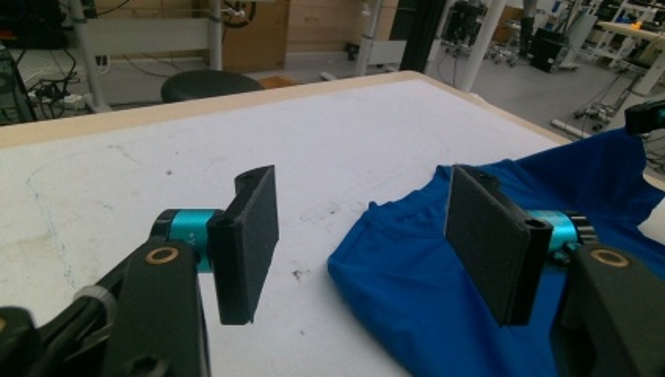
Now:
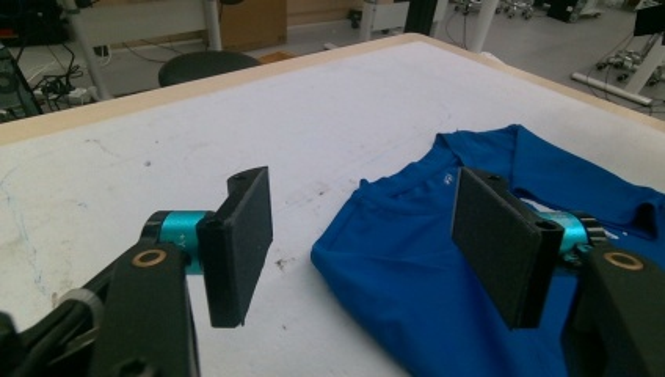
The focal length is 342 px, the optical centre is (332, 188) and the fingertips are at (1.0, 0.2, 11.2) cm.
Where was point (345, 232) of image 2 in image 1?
[357, 248]
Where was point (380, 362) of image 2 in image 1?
[390, 368]
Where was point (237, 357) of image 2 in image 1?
[259, 357]
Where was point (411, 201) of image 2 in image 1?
[416, 225]
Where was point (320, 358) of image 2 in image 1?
[335, 362]
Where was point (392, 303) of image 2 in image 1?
[403, 314]
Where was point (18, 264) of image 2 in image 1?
[47, 258]
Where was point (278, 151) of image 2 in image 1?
[291, 170]
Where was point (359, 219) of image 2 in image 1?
[369, 238]
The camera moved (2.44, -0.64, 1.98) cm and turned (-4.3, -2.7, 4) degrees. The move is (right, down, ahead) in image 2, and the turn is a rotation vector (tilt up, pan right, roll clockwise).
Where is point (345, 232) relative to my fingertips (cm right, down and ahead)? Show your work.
Same point in image 1: (357, 248)
Lens distortion: small
With the camera's turn undone = (357, 248) rotated by (4.3, 2.7, -4) degrees = (376, 220)
Parallax in x = 376 - 345 = 31 px
Pixels from centre = 376 - 332 = 44 px
Depth = (focal length * move right - pixels from centre * move ahead) / parallax = (342 * 2.44 - 44 * 1.98) / 31 = (834.48 - 87.12) / 31 = 747.36 / 31 = 24.1 cm
Right of the camera = (x - centre x) * depth / focal length = (345 - 332) * 24.1 / 342 = 0.9 cm
Down from the camera = (y - centre y) * depth / focal length = (232 - 188) * 24.1 / 342 = 3.1 cm
Offset = (right, down, depth) - fingertips = (0.9, 3.1, 24.1) - (1.0, 0.2, 11.2) = (-0.1, 2.9, 12.9) cm
Is that point where the fingertips would close? no
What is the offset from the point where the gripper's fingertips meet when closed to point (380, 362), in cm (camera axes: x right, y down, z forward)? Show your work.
Same point in image 1: (390, 368)
Lens distortion: small
With the camera's turn undone = (390, 368) rotated by (4.3, 2.7, -4) degrees = (416, 333)
Parallax in x = 416 - 380 = 36 px
Pixels from centre = 416 - 332 = 84 px
Depth = (focal length * move right - pixels from centre * move ahead) / parallax = (342 * 2.44 - 84 * 1.98) / 36 = (834.48 - 166.32) / 36 = 668.16 / 36 = 18.6 cm
Right of the camera = (x - centre x) * depth / focal length = (380 - 332) * 18.6 / 342 = 2.6 cm
Down from the camera = (y - centre y) * depth / focal length = (362 - 188) * 18.6 / 342 = 9.5 cm
Offset = (right, down, depth) - fingertips = (2.6, 9.5, 18.6) - (1.0, 0.2, 11.2) = (1.6, 9.3, 7.4) cm
Is that point where the fingertips would close? no
